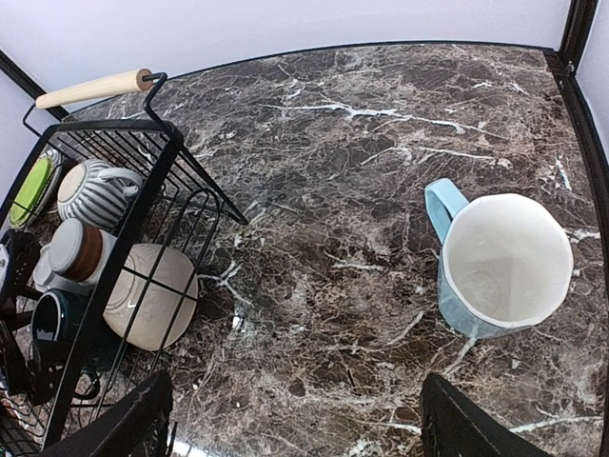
For the shortest reach from an image edge to the light-blue mug at (x=496, y=268), should the arm enter from the left or right edge?
A. left
B. right
=> B.
Counting the light-blue mug at (x=496, y=268) and the grey-striped mug at (x=93, y=192), how many lie further right in the image than the grey-striped mug at (x=93, y=192): none or one?
A. one
B. none
=> A.
